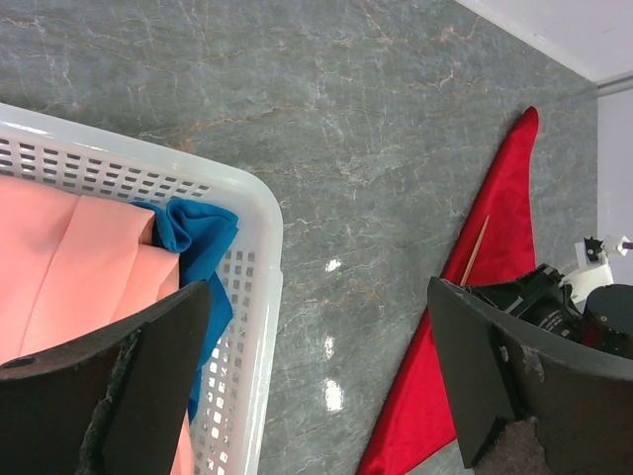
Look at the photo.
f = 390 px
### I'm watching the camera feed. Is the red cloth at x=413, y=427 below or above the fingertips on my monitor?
below

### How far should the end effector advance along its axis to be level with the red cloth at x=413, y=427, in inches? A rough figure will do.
2in

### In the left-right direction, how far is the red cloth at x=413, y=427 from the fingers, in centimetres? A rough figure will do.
12cm to the right

